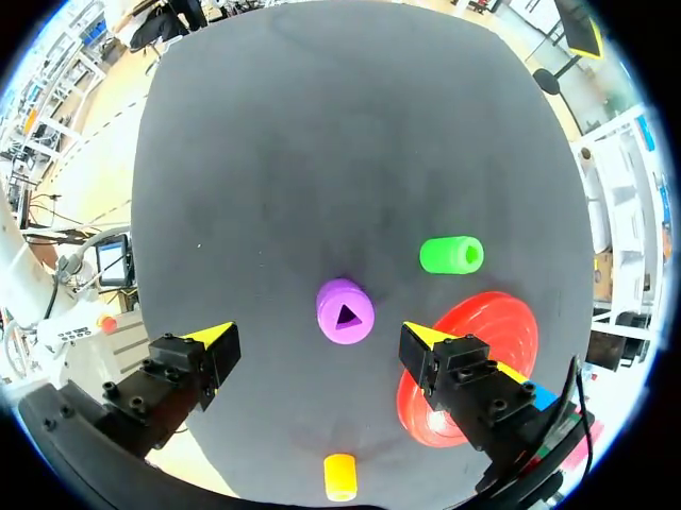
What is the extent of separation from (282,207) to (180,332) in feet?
0.483

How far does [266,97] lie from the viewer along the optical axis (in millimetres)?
176

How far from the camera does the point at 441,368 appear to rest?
0.198 ft

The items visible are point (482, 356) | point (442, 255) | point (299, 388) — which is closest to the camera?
point (482, 356)

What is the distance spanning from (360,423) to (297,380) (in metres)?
0.075

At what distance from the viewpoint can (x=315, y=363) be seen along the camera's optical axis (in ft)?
0.532

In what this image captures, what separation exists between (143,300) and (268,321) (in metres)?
0.140

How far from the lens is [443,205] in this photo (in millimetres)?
170

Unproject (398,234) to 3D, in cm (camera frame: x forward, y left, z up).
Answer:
(16.8, -5.5, 1.1)

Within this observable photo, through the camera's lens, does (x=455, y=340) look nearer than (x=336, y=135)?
Yes

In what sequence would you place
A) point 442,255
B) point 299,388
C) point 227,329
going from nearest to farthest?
point 227,329 < point 442,255 < point 299,388

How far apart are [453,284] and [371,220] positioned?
89 mm

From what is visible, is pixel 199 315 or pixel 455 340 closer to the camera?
pixel 455 340

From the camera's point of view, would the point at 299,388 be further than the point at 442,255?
Yes

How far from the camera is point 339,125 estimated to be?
17.4cm

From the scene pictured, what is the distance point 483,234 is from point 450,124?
11.3 cm

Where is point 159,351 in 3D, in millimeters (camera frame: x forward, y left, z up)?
(60, 63, -39)

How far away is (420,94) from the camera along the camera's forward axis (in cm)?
17.7

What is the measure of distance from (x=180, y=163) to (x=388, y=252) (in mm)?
208

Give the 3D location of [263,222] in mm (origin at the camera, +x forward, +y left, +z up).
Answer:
(169, 50, 20)

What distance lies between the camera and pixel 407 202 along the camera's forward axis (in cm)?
17.0

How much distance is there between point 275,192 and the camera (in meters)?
0.170

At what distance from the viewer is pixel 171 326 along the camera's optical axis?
0.537 feet
